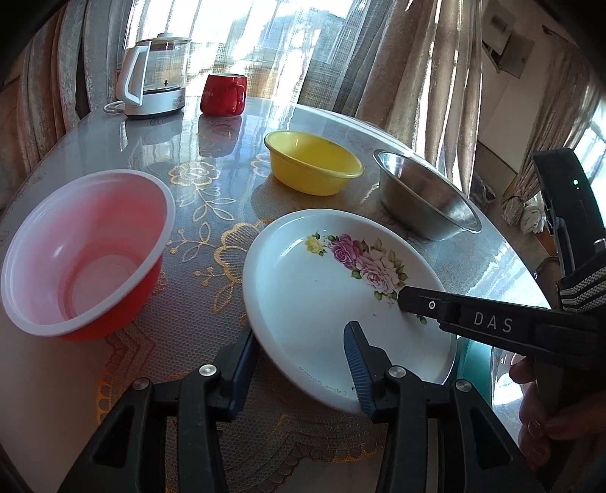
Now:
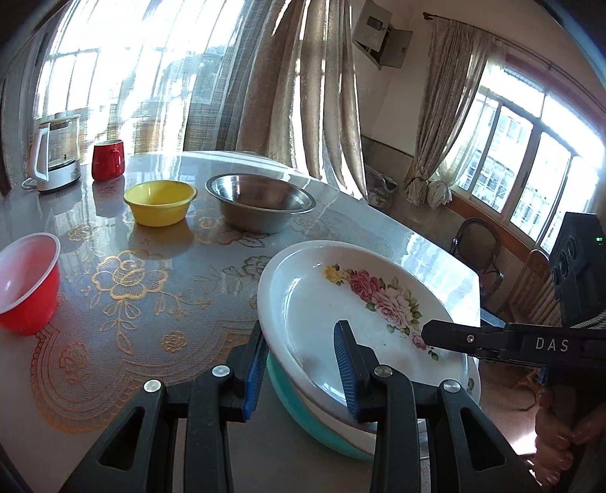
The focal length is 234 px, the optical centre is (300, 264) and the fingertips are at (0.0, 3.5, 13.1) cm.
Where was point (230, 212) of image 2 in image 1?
[395, 199]
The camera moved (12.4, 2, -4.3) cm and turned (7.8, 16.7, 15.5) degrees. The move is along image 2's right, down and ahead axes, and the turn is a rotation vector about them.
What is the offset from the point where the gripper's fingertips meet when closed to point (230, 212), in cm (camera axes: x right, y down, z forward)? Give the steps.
Match in image 1: (395, 199)
Lens distortion: too large to triangulate
Depth by eye ≈ 30.7 cm
Right of the camera ≈ -9.7 cm
Down from the camera ≈ -7.2 cm
From the fingertips = (right, down, depth) - fingertips = (-9.7, -7.2, 30.7) - (0.0, 3.5, 13.1) = (-9.7, -10.7, 17.6) cm
Is that point where the fingertips would close? no
